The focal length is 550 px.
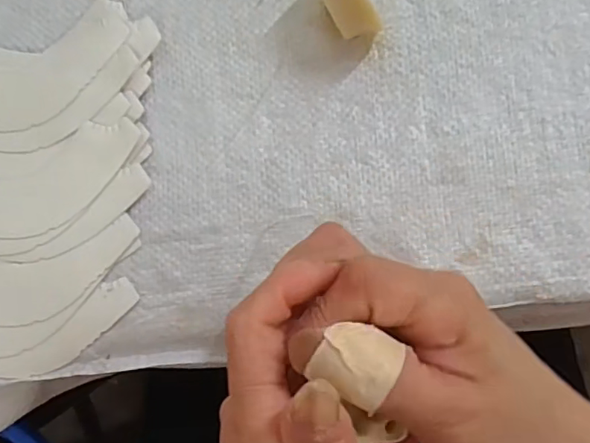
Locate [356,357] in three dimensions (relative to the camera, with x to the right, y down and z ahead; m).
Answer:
(0.018, 0.040, 0.161)

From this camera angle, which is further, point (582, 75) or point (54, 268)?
point (582, 75)

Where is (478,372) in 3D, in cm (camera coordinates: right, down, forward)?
(5.7, 4.7, 17.4)

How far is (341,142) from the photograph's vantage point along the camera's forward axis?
0.284m

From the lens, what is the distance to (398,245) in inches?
10.76

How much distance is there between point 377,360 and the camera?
16.2cm

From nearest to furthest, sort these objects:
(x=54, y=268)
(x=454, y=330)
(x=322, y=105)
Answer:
(x=454, y=330) → (x=54, y=268) → (x=322, y=105)

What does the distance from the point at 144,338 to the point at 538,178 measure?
0.683 ft

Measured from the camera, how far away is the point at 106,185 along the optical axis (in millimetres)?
269

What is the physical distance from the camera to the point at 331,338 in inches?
6.35

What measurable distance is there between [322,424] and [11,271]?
0.618 feet

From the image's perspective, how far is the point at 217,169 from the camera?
279 mm

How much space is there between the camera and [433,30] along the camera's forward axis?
29.5 centimetres

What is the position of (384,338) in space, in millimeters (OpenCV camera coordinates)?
(27, 36, 169)

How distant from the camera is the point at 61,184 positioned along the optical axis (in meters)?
0.267

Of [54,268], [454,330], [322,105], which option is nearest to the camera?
[454,330]

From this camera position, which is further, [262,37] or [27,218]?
[262,37]

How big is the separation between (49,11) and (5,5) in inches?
1.03

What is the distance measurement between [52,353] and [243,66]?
17.5 centimetres

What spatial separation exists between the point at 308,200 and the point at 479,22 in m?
0.125

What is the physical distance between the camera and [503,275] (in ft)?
0.900

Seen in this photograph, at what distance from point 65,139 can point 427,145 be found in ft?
0.598
